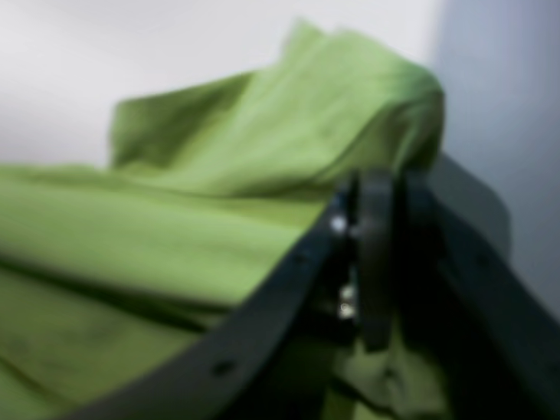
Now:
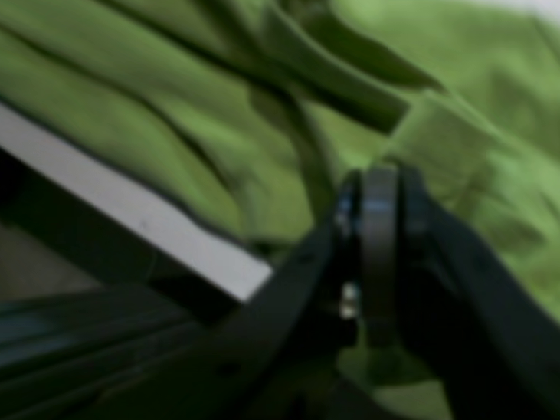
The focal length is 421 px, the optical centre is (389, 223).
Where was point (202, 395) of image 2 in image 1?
on the gripper
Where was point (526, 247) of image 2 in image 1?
out of view
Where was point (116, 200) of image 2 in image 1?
out of view
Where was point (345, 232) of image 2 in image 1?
on the gripper
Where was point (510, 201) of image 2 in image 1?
out of view
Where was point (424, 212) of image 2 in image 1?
on the gripper
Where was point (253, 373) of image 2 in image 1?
on the gripper
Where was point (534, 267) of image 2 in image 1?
out of view
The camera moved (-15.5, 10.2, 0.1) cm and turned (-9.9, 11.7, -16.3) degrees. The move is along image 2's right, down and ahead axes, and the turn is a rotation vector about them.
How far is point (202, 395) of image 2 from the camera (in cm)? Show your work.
In image 1: it moves with the camera, so can't triangulate
Depth by eye ≈ 5.4 cm
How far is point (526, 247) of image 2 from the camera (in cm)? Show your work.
In image 1: out of view, so can't triangulate
Depth by eye ≈ 15.4 cm
